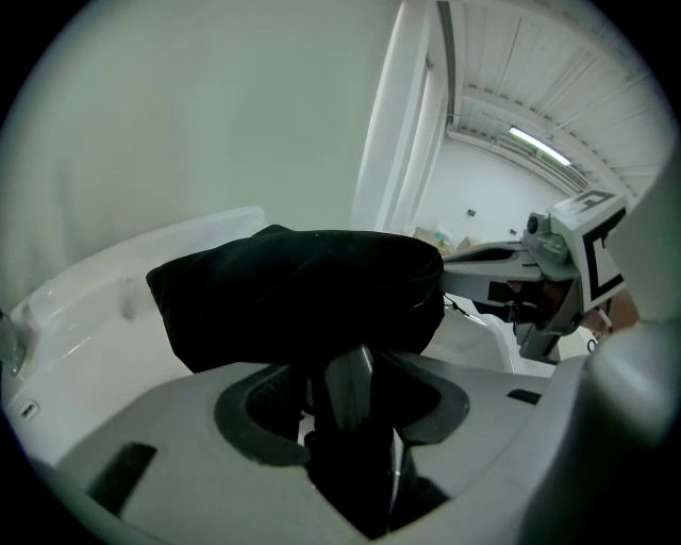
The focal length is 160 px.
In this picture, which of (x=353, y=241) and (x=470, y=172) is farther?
(x=470, y=172)

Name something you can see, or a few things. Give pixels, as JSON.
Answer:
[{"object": "dryer", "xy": [348, 382]}]

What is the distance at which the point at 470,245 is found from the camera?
167.2 centimetres

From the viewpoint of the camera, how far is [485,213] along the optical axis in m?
2.85

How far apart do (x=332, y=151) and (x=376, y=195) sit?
0.43 metres

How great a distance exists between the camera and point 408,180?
1662mm

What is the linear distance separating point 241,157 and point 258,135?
8.1cm

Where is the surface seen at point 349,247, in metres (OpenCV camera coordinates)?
(0.007, -0.018, 0.117)

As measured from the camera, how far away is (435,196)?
3.27 metres

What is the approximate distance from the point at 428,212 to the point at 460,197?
0.83 m

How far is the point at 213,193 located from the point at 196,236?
183mm

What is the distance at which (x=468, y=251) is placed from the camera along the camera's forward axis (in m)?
0.15

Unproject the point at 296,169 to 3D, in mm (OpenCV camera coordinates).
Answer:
(-157, -372, 519)

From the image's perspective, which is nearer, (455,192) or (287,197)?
(287,197)

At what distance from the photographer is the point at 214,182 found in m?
0.31

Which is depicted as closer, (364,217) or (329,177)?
(329,177)

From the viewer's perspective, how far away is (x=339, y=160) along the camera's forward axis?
2.313 ft

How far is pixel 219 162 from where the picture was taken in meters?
0.30
